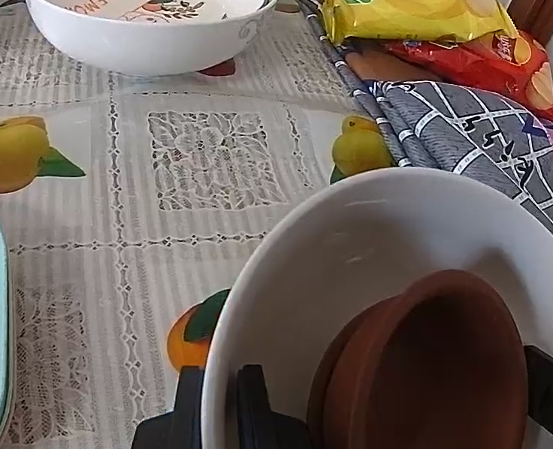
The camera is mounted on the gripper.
Give the depth of the surface at (x=454, y=403) relative to the camera.
[a] 12 cm [b] 7 cm
Answer: a
Work out whether the surface at (x=248, y=434) or the surface at (x=155, y=194) is the more distant one.
[a] the surface at (x=248, y=434) [b] the surface at (x=155, y=194)
Answer: b
Range to the surface at (x=216, y=203)?
[a] 27 cm [b] 14 cm
Answer: a
Looking from the camera, how much further away is the surface at (x=283, y=7) than the surface at (x=87, y=76)?
[a] 9 cm [b] 6 cm [c] 15 cm
Answer: c
how far the surface at (x=283, y=7) from the surface at (x=155, y=194)
[a] 31 cm [b] 18 cm
Answer: a
Guess how far the surface at (x=34, y=97) is from the lens.
[a] 14 cm [b] 58 cm [c] 28 cm
Answer: c
